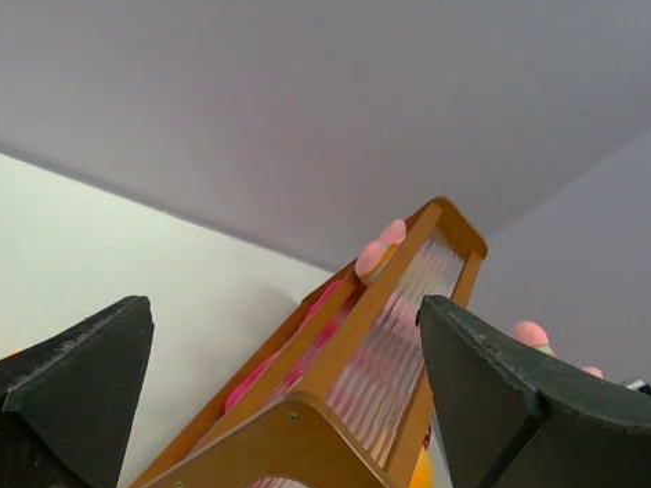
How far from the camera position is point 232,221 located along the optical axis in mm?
858

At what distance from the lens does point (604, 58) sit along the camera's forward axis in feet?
2.521

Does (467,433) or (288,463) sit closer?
(467,433)

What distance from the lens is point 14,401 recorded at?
7.8 centimetres

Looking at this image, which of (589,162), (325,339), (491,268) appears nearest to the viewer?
(325,339)

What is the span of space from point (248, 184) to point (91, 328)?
0.700 m

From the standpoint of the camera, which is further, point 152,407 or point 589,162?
point 589,162

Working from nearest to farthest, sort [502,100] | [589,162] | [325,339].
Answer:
[325,339] < [502,100] < [589,162]

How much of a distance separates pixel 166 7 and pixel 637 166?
768 mm

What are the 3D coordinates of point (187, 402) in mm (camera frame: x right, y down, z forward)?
(-164, 188, 632)

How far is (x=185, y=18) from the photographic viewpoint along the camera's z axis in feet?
1.913

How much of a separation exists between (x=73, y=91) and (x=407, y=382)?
49.2cm

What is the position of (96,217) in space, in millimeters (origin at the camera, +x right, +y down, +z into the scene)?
(-299, -34, 691)

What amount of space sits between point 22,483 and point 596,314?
934 millimetres

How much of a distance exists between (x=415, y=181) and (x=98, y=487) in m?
0.813

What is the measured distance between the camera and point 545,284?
953 mm

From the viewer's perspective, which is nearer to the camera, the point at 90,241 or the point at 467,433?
the point at 467,433

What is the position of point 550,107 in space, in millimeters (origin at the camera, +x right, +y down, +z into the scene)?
(338, -205, 821)

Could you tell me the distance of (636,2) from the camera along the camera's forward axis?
70.5 cm

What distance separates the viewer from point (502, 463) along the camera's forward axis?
0.296ft

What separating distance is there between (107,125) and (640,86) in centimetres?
77.3

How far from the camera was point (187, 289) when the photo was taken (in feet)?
2.408

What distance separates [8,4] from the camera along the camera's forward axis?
0.526 meters
